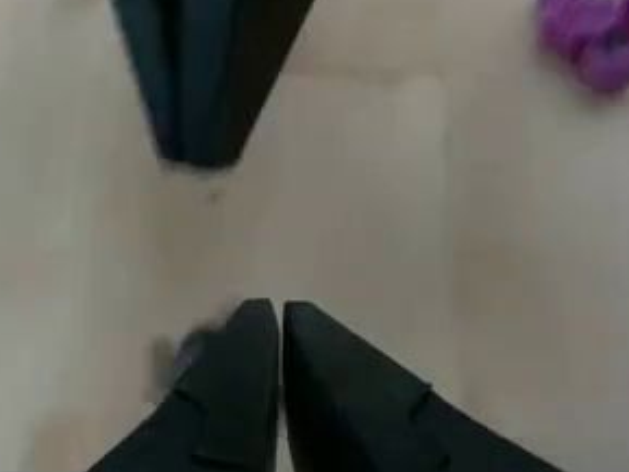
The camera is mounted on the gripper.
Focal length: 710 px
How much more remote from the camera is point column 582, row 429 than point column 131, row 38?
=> ~0.027 m.
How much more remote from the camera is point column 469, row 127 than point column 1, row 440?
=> ~0.039 m.
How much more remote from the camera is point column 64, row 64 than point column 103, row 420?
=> ~0.045 m.
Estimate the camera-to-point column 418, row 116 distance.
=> ~0.177 m.
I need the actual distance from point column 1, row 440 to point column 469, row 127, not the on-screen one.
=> ~0.127 m.
